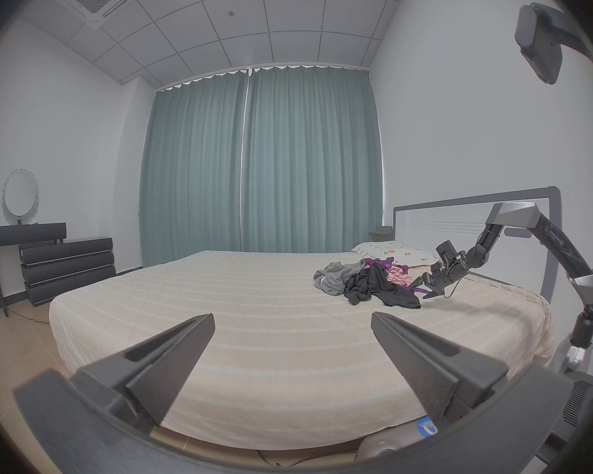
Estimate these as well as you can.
[request] i need the depth for the point at (x=389, y=162)
Use metres. Round it. Answer in JSON.
[reply] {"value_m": 1.7}
[request] Measure how far the point at (x=168, y=232) and the point at (x=329, y=144) are from each other. Use metres. Round it. Answer in JSON.
[reply] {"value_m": 2.3}
[request] Please verify whether the lens is less than 1 meter from the point at (x=360, y=167). Answer in JSON.
[reply] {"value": false}
[request] Estimate the camera's range to the point at (x=139, y=220). Use metres. Round it. Answer in JSON.
[reply] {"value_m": 2.0}
[request] Estimate how far from the lens the point at (x=329, y=144) is. Use metres. Round it. Answer in JSON.
[reply] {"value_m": 1.9}
